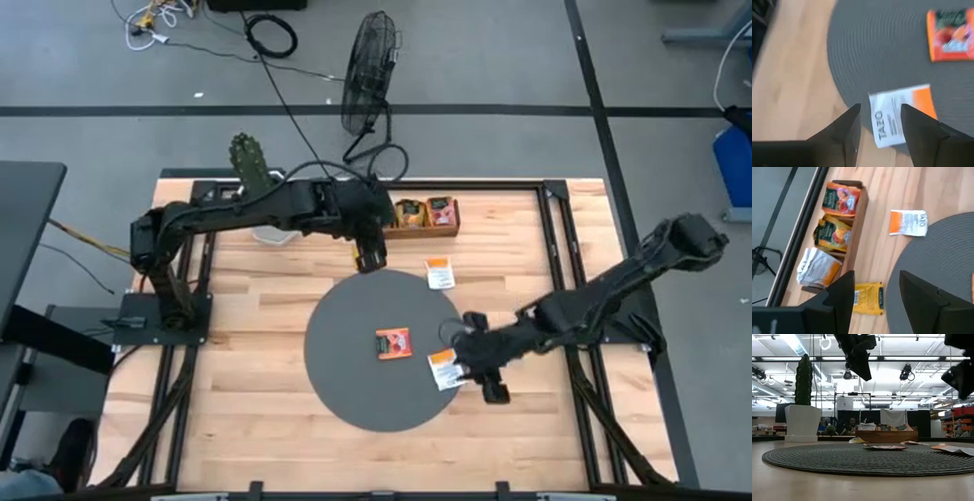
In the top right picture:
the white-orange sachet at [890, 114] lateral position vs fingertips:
Right: 0.017 meters
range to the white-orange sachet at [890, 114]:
0.189 meters
